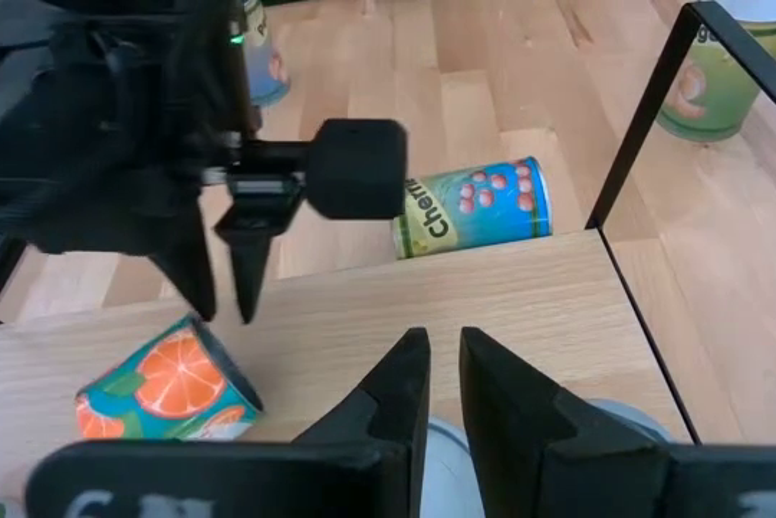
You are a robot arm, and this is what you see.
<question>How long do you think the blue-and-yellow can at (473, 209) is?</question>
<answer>94 mm</answer>
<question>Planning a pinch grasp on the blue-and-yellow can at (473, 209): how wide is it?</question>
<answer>52 mm</answer>
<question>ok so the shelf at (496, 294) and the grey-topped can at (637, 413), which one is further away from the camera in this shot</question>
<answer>the shelf</answer>
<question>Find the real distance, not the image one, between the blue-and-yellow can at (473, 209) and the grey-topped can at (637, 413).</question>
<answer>146 mm</answer>
